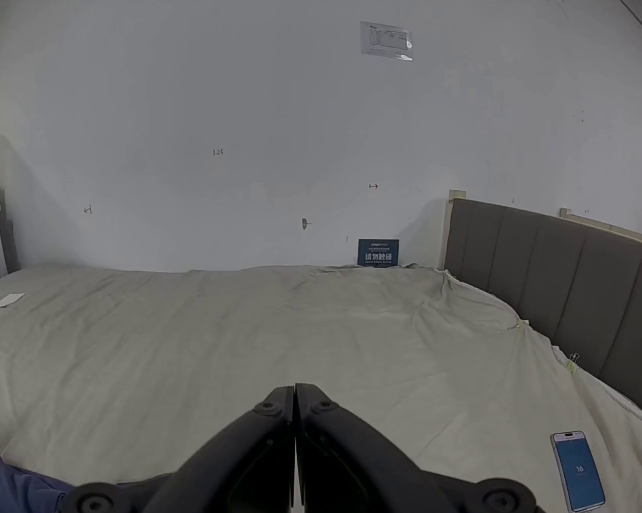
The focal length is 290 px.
> Depth reading at pixel (x=433, y=212) (cm)? Just the number.
115.5
> What distance separates pixel (x=496, y=251) from the camera (cm)? Just the number.
76.5
> So how far away from us is pixel (x=401, y=280) in this picture (cm)? Just the number.
94.7
> What is the Euclidean distance between pixel (x=87, y=170) and pixel (x=402, y=233) (cm)? Just the number.
140.3
> Of the two, pixel (x=220, y=423) and pixel (x=239, y=255), which one is farther back?
pixel (x=239, y=255)
> How far are pixel (x=401, y=280) and pixel (x=496, y=251) from each other (cm)? Just the number.
32.9
> Say the depth of pixel (x=87, y=170). Give it in cm. Just the number.
93.8
> the depth at pixel (x=402, y=233) (cm)? Just the number.
116.3
